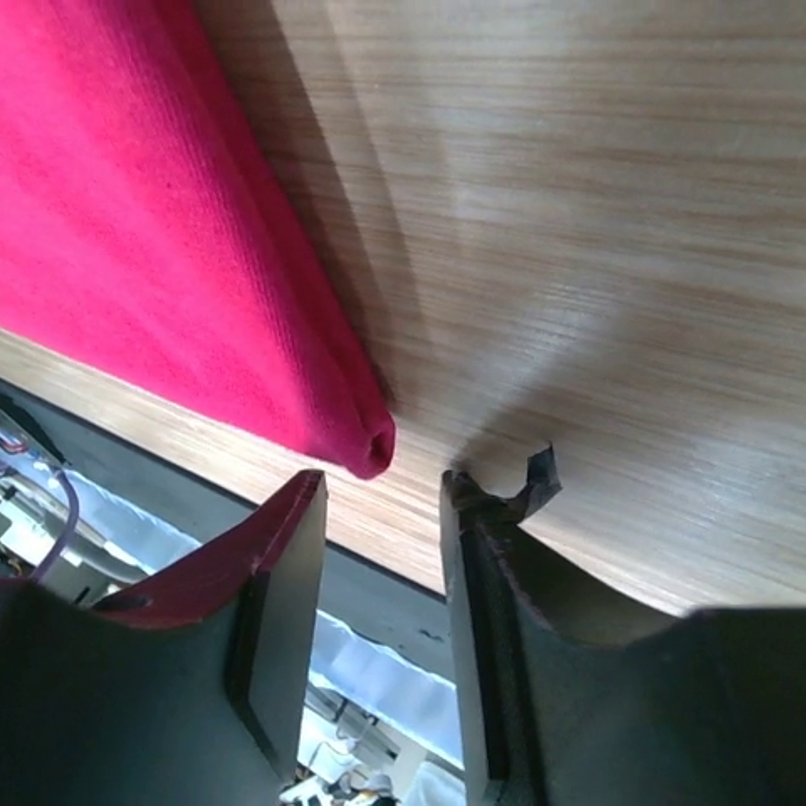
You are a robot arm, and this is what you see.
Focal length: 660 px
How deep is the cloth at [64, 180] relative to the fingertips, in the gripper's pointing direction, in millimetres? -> 18 mm
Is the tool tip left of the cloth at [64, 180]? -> Nope
